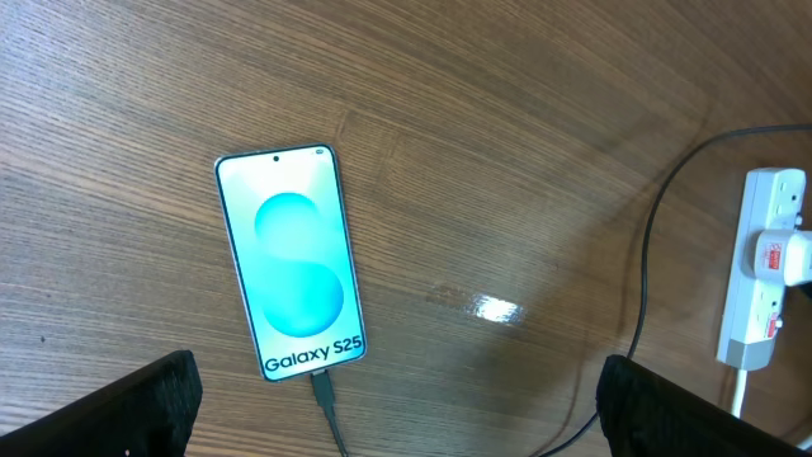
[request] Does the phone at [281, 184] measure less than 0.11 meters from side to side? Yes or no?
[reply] Yes.
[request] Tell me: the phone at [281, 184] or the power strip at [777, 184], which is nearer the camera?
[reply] phone
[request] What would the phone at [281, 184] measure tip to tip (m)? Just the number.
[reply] 0.144
